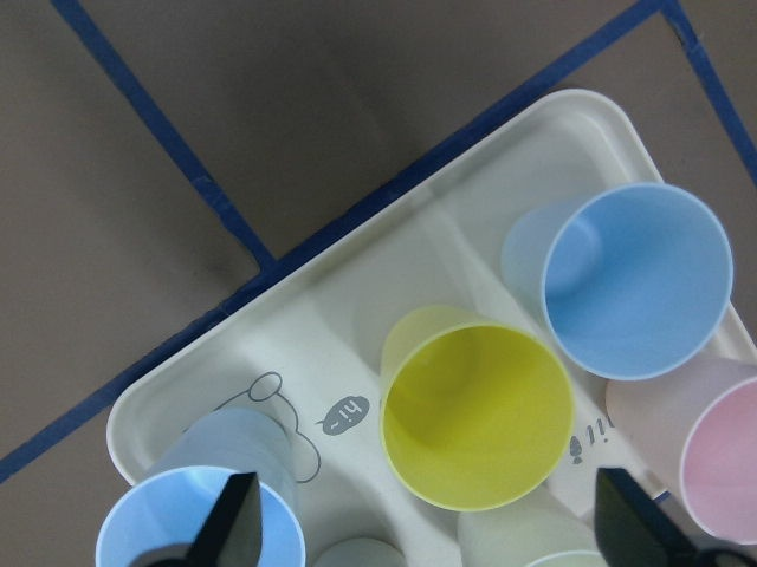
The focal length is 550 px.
Is the horizontal gap from the light blue cup at column 623, row 268 to the right edge bigger than half the image width? Return JSON.
=> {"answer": "no"}
If the picture were rotated 90 degrees to the right, would the yellow cup at column 477, row 404 sit below or above the light blue cup at column 623, row 268? Return JSON.
=> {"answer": "above"}
